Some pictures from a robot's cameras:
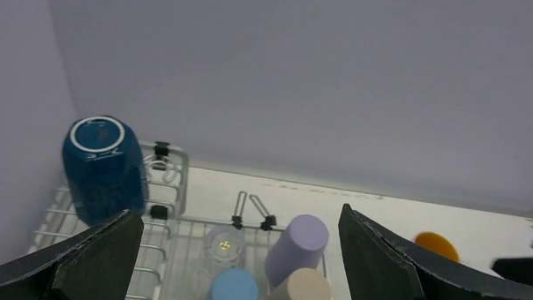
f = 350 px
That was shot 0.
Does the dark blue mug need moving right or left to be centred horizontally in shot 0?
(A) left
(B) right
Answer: B
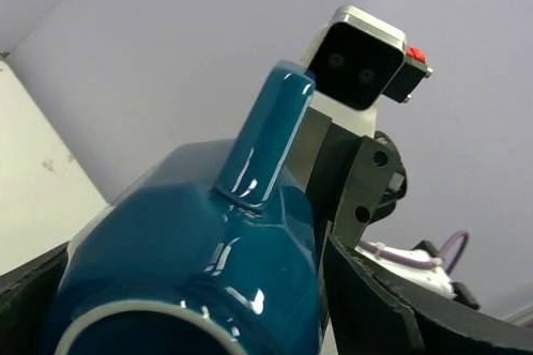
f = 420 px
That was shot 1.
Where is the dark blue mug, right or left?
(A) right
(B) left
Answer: B
